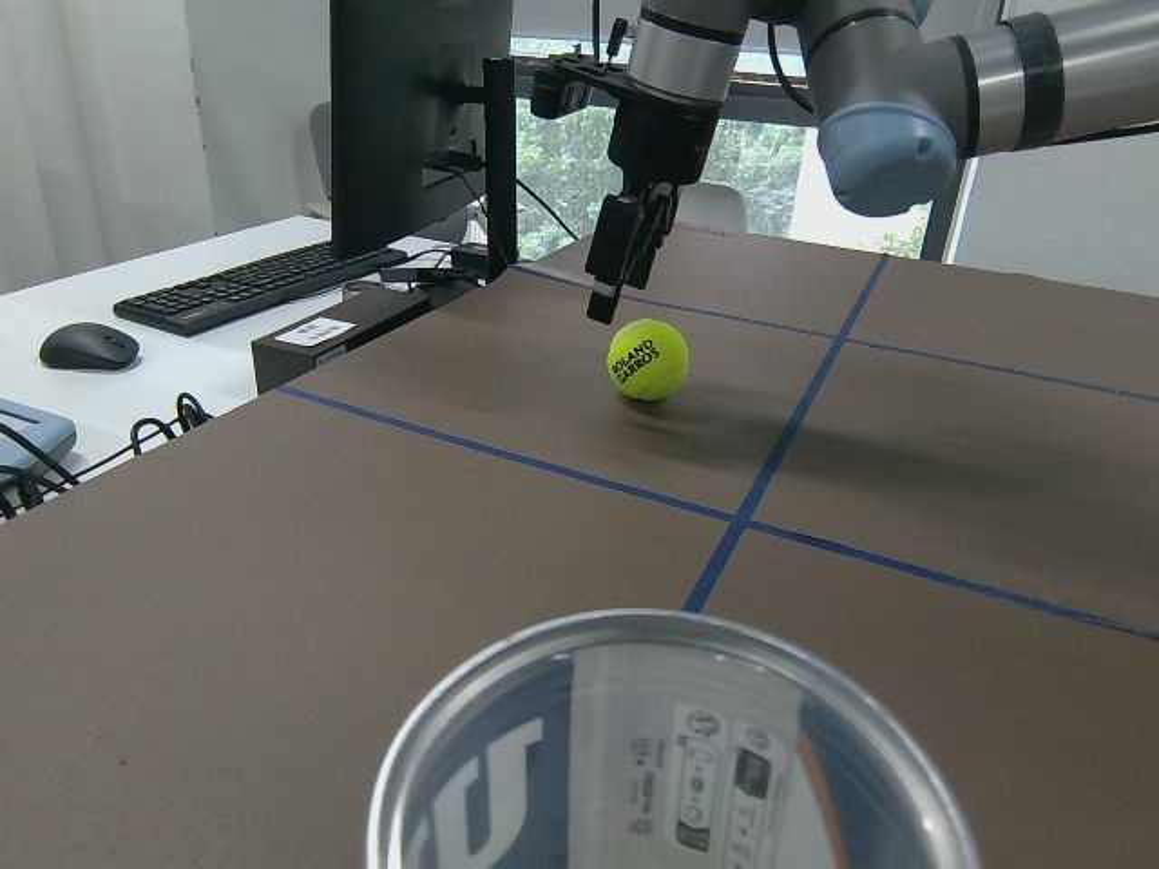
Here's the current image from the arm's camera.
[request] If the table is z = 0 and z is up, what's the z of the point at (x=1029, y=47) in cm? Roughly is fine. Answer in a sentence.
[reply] Its height is 29 centimetres.
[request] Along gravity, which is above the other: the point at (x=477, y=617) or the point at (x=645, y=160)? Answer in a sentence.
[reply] It's the point at (x=645, y=160).
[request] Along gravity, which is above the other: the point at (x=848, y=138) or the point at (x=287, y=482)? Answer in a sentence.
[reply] It's the point at (x=848, y=138).
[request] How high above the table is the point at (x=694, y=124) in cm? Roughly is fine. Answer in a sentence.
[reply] Its height is 23 centimetres.
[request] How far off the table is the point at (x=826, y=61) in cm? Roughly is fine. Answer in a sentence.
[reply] Its height is 28 centimetres.
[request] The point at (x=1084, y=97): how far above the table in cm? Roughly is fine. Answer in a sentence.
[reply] It's 27 centimetres up.
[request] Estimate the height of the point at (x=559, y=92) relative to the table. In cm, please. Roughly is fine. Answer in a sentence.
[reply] Its height is 24 centimetres.
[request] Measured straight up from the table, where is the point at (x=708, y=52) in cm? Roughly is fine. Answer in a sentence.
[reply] It's 28 centimetres up.
